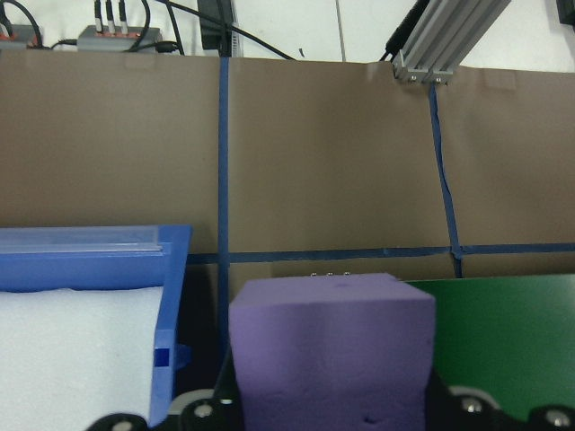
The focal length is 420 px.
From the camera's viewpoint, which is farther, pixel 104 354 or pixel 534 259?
pixel 534 259

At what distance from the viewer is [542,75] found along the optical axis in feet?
1.719

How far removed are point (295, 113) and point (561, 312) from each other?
1.047 ft

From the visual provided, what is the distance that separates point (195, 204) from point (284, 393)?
0.311 meters

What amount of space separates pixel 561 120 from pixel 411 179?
219 mm

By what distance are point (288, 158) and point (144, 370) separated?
0.803 feet

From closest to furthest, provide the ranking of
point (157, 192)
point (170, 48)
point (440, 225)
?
1. point (157, 192)
2. point (440, 225)
3. point (170, 48)

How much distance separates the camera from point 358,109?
0.474 meters

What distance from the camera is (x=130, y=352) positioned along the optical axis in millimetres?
335

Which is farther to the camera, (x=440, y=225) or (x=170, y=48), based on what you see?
(x=170, y=48)

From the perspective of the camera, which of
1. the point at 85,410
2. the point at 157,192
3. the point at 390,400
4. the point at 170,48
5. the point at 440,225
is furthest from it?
the point at 170,48

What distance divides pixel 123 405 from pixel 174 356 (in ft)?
0.383

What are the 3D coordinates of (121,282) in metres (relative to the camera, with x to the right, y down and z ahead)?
(-0.142, 0.056, 0.348)

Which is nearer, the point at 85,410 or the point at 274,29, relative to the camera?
the point at 85,410

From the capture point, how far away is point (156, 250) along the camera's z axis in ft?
1.081

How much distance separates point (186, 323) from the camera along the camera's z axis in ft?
1.240

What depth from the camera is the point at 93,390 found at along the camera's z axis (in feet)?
1.061

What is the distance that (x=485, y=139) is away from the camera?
48.4cm

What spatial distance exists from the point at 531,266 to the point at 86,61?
52.5 centimetres

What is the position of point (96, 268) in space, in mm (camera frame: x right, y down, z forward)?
(-155, 41, 331)

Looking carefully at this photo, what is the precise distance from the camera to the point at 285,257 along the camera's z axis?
1.344 ft

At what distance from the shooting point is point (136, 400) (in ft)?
1.064

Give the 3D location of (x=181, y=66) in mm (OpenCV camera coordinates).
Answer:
(-121, -166, 461)
